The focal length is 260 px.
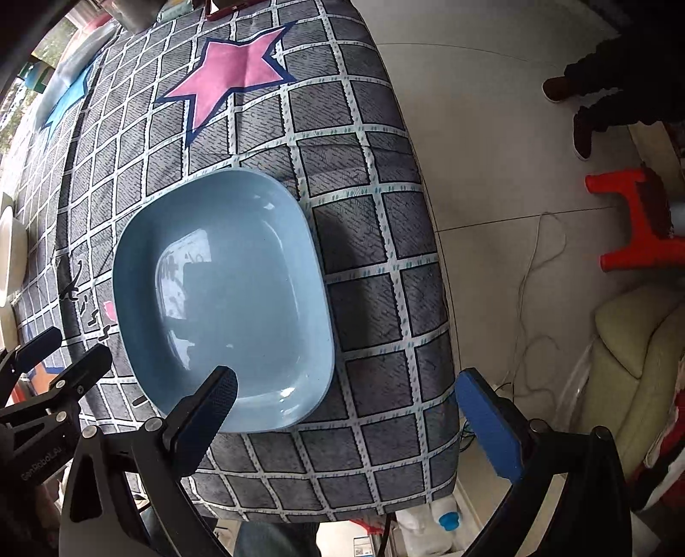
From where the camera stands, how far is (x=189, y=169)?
15.0cm

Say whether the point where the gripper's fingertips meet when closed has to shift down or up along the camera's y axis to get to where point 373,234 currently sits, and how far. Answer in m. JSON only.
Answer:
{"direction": "up", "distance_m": 0.072}

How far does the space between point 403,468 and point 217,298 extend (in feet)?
0.65

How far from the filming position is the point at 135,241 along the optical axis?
148 millimetres

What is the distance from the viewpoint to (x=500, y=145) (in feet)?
1.81

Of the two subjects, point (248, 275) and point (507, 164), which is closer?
point (248, 275)

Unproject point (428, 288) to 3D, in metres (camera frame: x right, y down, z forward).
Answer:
(0.055, -0.002, 0.169)

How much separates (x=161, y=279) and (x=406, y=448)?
228mm

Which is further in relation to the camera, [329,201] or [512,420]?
[329,201]

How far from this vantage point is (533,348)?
62.0 cm

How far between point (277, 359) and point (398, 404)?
91 millimetres

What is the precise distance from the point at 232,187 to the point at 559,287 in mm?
847

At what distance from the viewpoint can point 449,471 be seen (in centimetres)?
18.8

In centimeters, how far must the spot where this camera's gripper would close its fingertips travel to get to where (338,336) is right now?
4.1

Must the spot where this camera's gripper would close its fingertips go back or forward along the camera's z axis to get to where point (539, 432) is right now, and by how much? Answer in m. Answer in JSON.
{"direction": "back", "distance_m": 0.074}

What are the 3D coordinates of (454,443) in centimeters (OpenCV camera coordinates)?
(9.3, 12.9, 18.6)

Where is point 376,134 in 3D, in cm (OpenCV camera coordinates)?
(2.1, -10.5, 15.3)

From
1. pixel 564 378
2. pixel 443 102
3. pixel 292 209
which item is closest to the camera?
pixel 292 209

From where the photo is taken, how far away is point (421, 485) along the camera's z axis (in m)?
0.19

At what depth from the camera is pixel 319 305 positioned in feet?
0.48

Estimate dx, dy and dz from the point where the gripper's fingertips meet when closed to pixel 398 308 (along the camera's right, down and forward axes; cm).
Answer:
(3.3, -2.6, 3.9)

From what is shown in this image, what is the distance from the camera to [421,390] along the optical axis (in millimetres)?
176

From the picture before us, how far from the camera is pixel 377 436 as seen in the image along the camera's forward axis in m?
0.18

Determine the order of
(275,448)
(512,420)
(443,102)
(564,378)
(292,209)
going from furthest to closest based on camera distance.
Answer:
(564,378) → (443,102) → (275,448) → (292,209) → (512,420)

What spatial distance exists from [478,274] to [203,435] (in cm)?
65.0

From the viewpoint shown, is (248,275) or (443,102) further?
(443,102)

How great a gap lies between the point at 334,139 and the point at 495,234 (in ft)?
1.90
